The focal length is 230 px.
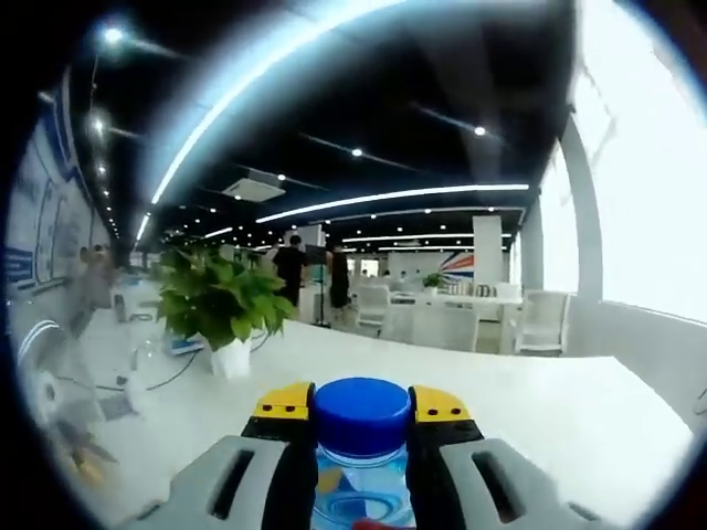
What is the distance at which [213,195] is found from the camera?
388.9cm

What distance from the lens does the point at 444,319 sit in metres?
0.978

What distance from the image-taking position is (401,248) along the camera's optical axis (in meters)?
5.039

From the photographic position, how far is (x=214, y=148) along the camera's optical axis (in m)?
2.596

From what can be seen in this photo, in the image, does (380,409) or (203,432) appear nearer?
(380,409)

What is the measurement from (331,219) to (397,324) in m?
4.272

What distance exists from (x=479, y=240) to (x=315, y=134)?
147.59 inches

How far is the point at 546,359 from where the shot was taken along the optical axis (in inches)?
23.62

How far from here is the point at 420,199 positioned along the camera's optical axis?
4.303 meters

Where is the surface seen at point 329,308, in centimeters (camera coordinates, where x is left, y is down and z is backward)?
(60.1, 66.4, -414.3)

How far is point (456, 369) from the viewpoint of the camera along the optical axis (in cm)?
64.4

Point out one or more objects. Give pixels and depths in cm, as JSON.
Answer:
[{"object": "potted plant", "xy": [222, 304], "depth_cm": 44.8}]

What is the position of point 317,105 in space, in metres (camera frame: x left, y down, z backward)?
(0.514, -1.883, -2.107)

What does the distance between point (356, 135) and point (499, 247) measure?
3592mm

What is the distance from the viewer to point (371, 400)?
0.088 metres

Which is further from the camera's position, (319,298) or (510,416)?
(319,298)

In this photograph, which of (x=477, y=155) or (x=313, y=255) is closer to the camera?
(x=477, y=155)

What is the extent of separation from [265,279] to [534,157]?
3.720 meters
